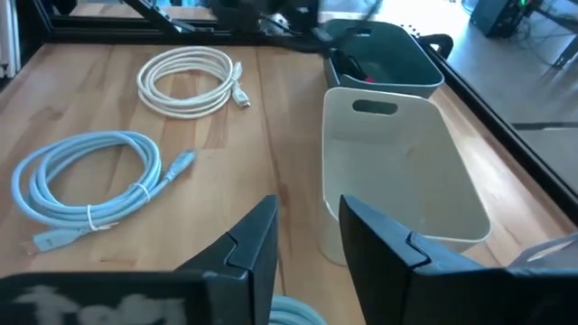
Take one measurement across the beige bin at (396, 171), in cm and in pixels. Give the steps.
True span ~ 16.0 cm
Opposite edges: (322, 176), (472, 179)
Span in the image = sqrt((472 - 322)**2 + (179 - 176)**2) = 150 px
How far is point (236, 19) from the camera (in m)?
0.301
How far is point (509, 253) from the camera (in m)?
0.316
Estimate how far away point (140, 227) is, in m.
0.298
